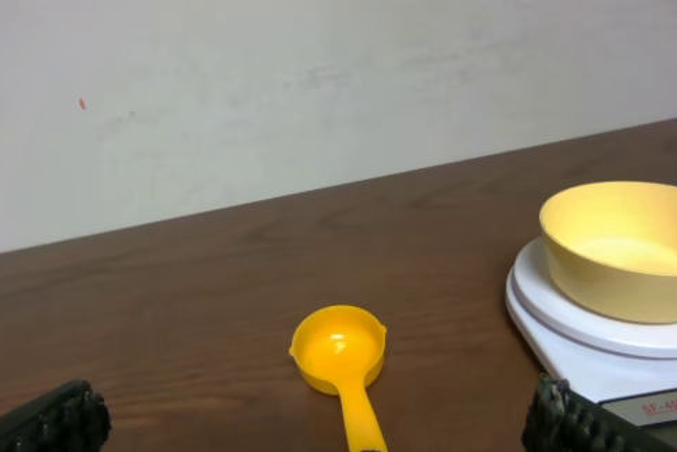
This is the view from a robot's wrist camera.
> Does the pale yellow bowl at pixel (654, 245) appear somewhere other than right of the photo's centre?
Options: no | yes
no
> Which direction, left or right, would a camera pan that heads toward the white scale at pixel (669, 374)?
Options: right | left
right
